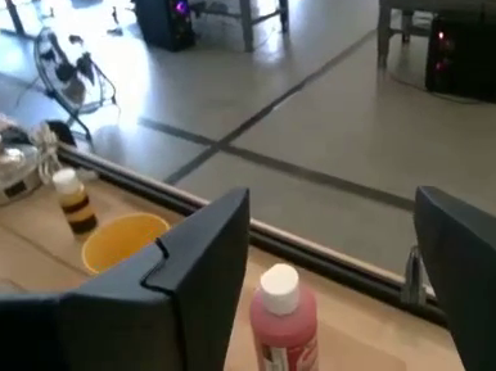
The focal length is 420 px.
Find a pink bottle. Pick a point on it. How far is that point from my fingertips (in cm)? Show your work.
Where the fingertips would meet: pixel (343, 207), depth ≈ 10.9 cm
Pink bottle: pixel (283, 306), depth ≈ 28.3 cm
Ahead = object depth − fingertip depth = 28.3 − 10.9 = 17.4 cm
Right of the fingertips ≈ -2.4 cm
Down from the fingertips ≈ 9.8 cm
Distance = √(ahead² + right² + down²) = √(17.4² + (-2.4)² + 9.8²) = 20.1 cm
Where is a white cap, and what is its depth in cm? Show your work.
Location: (280, 279)
Edges: (279, 263), (279, 315)
Span in the image = 315 − 263 = 52 px
Real span ≈ 3.4 cm
Depth = focal length × real span / span in the image = 420 × 3.4 / 52 = 27.5 cm
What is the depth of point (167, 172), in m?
2.14
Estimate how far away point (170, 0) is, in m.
3.44
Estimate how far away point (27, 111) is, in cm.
268.8
